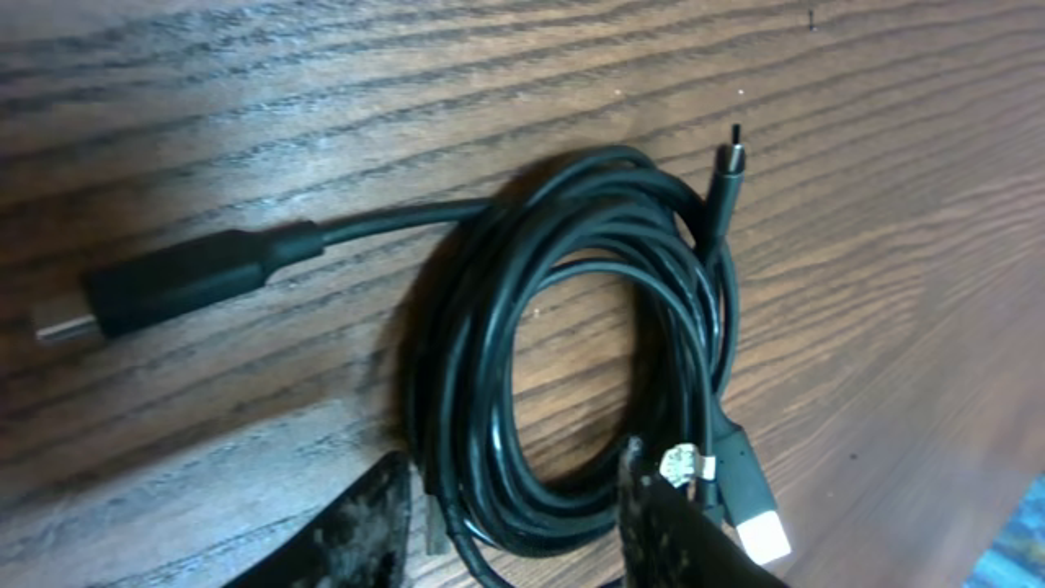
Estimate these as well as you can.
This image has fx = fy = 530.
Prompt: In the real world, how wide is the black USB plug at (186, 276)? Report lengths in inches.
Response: 0.4

